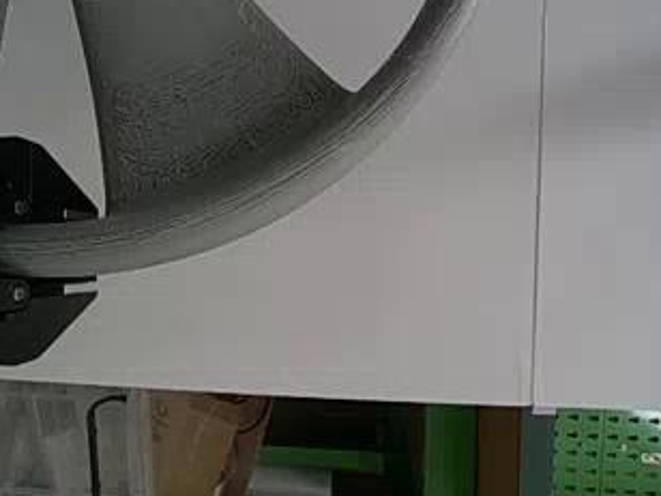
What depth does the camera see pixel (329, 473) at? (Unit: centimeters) About 119.7 centimeters from the camera.
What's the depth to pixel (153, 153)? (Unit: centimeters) It's about 13.9 centimeters away.
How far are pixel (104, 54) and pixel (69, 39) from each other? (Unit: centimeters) 36.2 centimeters or so.
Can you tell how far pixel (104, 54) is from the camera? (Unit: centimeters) Somewhere near 13.7 centimeters.
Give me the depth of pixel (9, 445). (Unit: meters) The camera is 0.772 meters from pixel (9, 445).
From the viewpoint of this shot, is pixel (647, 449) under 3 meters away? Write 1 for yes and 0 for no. 1
